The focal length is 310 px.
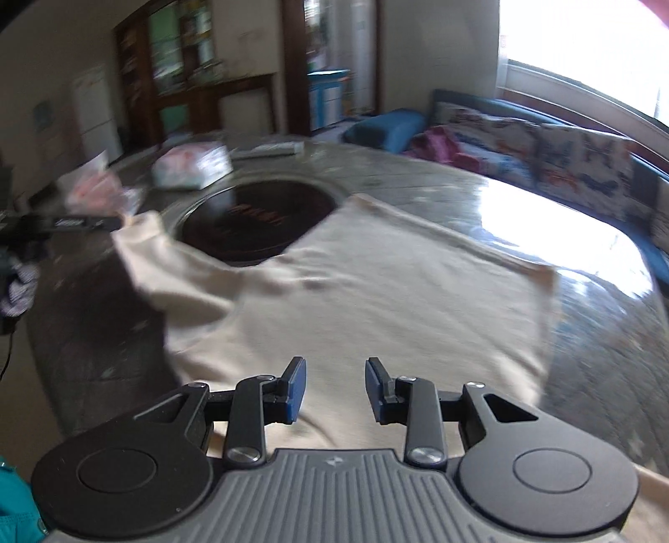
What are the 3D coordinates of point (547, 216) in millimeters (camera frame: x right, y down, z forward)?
(361, -128, 430)

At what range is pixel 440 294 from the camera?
0.288 m

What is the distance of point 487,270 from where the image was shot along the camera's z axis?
31.6 centimetres

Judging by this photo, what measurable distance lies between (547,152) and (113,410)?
1.943m

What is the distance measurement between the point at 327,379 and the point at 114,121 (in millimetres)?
5271

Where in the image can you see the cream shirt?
(376, 309)

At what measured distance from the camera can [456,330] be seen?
25.5 centimetres

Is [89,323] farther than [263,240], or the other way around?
[263,240]

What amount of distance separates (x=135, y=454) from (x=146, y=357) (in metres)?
0.230

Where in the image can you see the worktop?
[606,351]

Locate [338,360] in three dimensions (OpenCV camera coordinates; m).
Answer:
(0.002, 0.053, 0.236)

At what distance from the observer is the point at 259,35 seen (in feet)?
6.297

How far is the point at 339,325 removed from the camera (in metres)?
0.262

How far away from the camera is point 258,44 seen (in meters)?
1.986

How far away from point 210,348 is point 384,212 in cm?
27.8

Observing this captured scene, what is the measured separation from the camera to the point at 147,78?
3.089 meters

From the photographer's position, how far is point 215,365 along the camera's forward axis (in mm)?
224

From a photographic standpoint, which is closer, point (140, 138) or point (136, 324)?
point (136, 324)

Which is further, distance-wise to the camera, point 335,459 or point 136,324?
point 136,324
